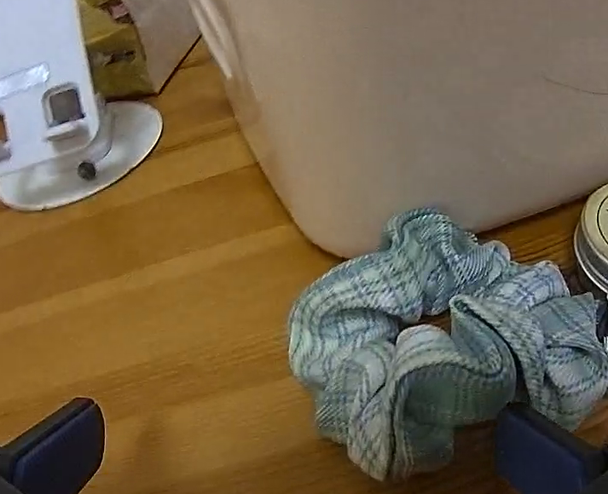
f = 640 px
Prompt: What's the depth of point (180, 299) in this frame? [centimetres] Digits only.
Response: 22.6

Prompt: So is point (494, 116) further from the camera than 9 cm, would you say?
Response: yes

Prompt: Find the real distance, not the image one, between point (193, 348) and point (212, 342). [centimetres] Digits only.
Response: 0.7

Prompt: Can you tell me which is farther away, point (88, 88) or point (193, 348)?
Response: point (88, 88)

Prompt: Calculate the distance from point (180, 299) to point (494, 116). [centimetres] Digits only.
Response: 12.5

Prompt: What's the camera depth reading for point (212, 342)? [centimetres] Digits only.
Response: 20.8

Prompt: Along the viewing direction, how far away is point (275, 242)? [centimetres] Digits only.
Response: 23.9

Prompt: What's the straight distance from point (275, 242) over to point (88, 88)? [centimetres] Digits only.
Response: 10.5

